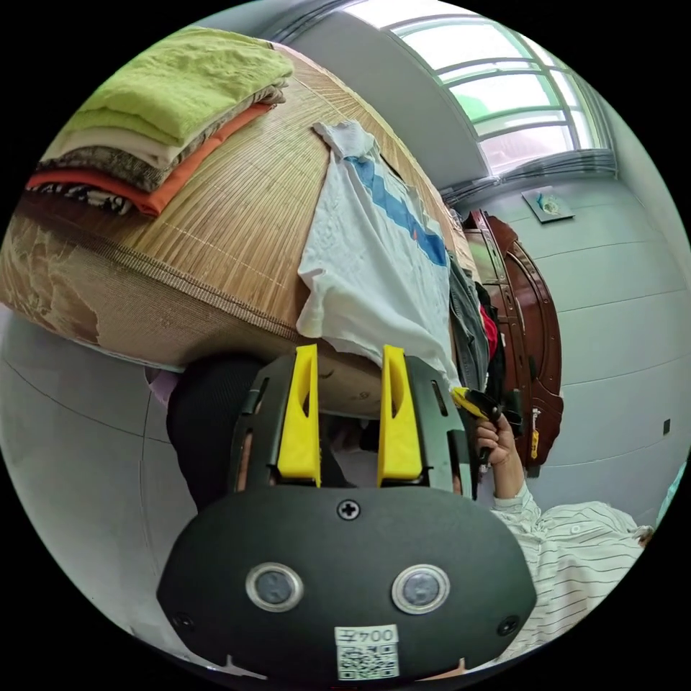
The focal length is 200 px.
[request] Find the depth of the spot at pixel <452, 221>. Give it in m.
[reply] 1.583 m
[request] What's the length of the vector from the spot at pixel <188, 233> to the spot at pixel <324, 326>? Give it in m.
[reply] 0.175 m
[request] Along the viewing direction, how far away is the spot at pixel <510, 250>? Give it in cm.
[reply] 151.4 cm
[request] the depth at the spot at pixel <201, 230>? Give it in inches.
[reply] 5.7 in
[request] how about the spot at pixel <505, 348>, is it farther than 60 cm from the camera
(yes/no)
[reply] Yes
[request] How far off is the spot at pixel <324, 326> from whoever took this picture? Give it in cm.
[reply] 23.2 cm
